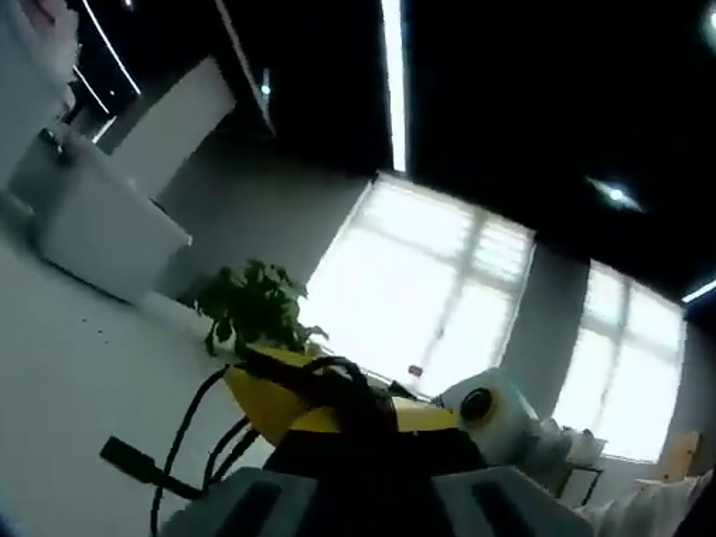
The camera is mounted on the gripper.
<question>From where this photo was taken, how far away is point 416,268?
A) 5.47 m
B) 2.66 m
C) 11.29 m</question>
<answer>B)</answer>
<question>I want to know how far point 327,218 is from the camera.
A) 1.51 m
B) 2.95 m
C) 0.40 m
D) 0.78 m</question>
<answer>B)</answer>
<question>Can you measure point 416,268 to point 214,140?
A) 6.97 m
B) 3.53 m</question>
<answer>B)</answer>
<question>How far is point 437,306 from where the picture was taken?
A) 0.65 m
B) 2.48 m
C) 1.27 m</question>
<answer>B)</answer>
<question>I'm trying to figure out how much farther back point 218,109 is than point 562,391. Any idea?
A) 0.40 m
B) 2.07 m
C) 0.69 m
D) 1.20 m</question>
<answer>C)</answer>
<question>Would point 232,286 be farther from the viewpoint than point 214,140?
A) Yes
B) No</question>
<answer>B)</answer>
